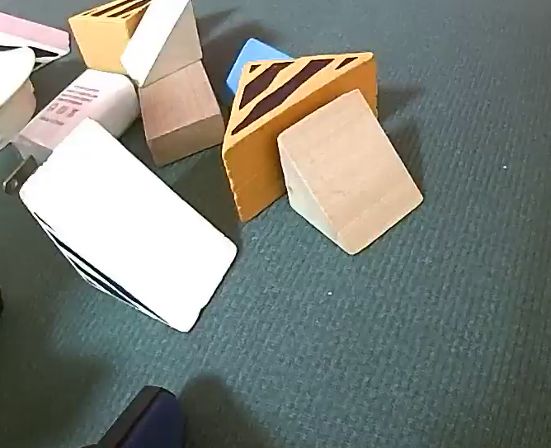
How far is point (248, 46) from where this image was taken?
0.606 ft

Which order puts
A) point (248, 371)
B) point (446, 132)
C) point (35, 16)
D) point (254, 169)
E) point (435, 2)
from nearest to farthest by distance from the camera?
point (248, 371), point (254, 169), point (446, 132), point (435, 2), point (35, 16)

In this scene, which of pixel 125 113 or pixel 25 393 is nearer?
pixel 25 393

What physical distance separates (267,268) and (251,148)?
0.108 feet

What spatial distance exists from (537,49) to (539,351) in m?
0.144

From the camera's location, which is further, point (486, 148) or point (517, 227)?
point (486, 148)

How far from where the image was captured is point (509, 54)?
190 millimetres

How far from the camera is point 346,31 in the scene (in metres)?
0.216

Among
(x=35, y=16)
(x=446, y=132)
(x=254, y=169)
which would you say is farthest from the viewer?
(x=35, y=16)

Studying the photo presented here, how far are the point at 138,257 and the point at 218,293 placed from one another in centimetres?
2.4

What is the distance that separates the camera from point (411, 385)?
11.2cm

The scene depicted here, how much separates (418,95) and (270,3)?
4.29 inches

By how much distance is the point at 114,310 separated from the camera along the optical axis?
0.141m

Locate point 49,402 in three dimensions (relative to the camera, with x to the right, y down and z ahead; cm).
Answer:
(-6.5, 4.7, 12.6)

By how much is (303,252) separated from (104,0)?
24.6cm

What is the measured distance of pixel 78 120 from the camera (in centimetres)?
16.8

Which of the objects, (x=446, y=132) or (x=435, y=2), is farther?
(x=435, y=2)

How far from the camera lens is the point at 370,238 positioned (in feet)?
0.458

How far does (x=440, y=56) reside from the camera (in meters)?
0.194

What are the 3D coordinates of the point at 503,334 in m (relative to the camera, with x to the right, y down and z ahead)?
(0.056, 0.028, 0.115)

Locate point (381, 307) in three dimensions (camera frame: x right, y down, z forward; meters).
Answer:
(0.027, 0.021, 0.126)

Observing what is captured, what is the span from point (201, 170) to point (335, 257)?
59mm

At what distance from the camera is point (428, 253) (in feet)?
0.440
